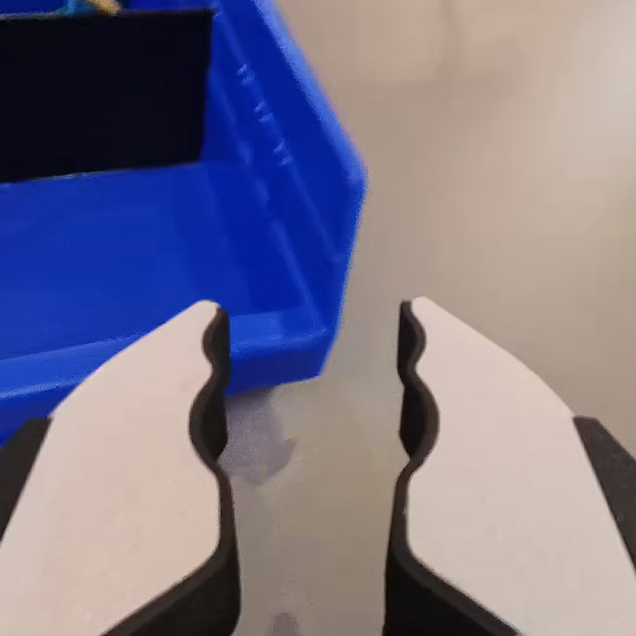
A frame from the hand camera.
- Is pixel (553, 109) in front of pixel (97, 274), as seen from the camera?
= nope
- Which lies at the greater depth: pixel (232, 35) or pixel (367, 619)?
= pixel (232, 35)
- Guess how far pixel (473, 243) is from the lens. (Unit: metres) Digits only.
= 0.306
